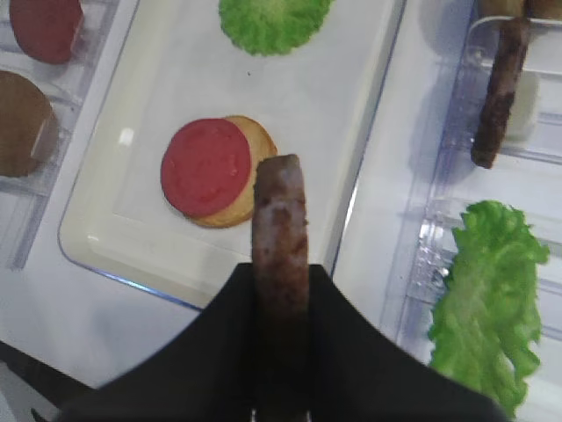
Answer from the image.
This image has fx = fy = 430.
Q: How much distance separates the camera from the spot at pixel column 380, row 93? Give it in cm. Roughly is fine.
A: approximately 35 centimeters
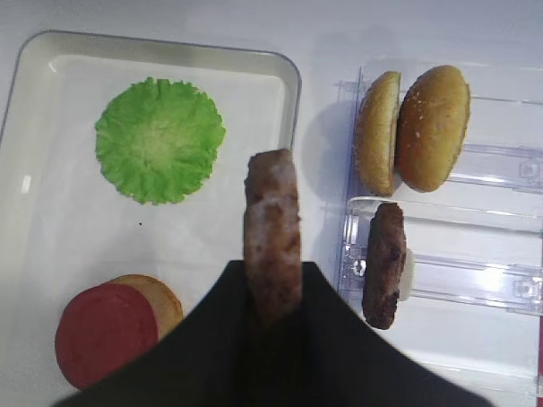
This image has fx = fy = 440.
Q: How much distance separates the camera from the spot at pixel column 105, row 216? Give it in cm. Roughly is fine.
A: approximately 39 centimeters
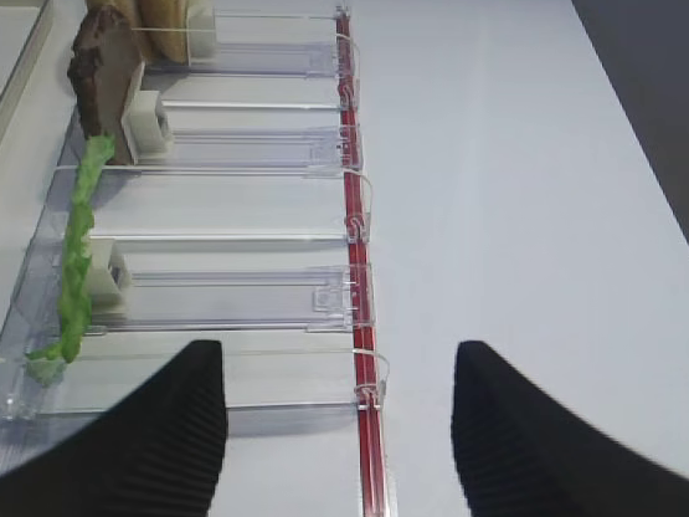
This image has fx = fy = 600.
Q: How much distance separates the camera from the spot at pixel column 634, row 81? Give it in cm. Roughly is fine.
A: approximately 57 centimeters
